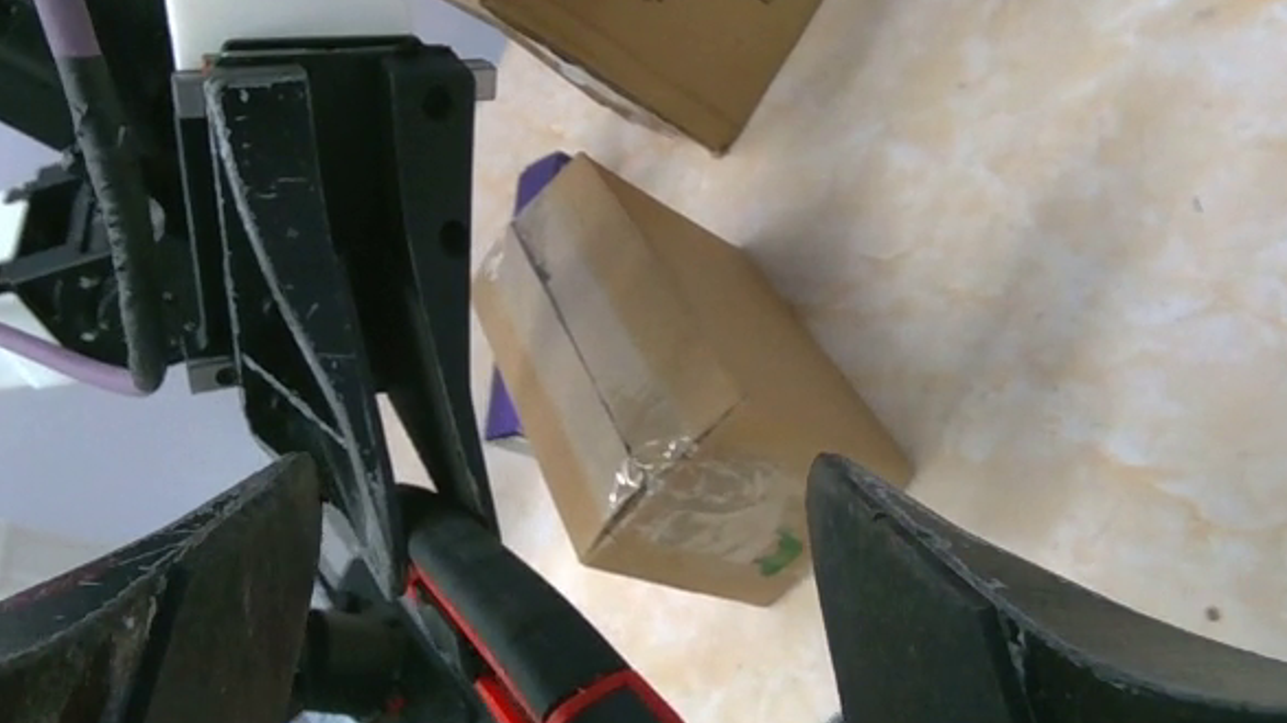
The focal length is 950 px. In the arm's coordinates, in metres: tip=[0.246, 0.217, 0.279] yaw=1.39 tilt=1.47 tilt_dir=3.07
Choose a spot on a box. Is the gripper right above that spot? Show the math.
Box: at (685, 399)
Where the gripper would land: (1156, 702)
Gap right in the picture ≈ -0.089 m
Gap up in the picture ≈ 0.100 m
Picture right, in the arm's axes = (cos(yaw), sin(yaw)) = (cos(1.39), sin(1.39)) = (0.180, 0.984)
Picture up, in the arm's axes = (-sin(yaw), cos(yaw)) = (-0.984, 0.180)
Move = gap right * picture right + gap up * picture up = -0.089 * (0.180, 0.984) + 0.100 * (-0.984, 0.180) = (-0.114, -0.070) m
Target = tip + move = (0.246, 0.217) + (-0.114, -0.070) = (0.132, 0.147) m
Length of the move = sqrt((-0.114)^2 + (-0.070)^2) = 0.134 m
Lined up (within 0.02 m)? 0.134 >= 0.02, so no
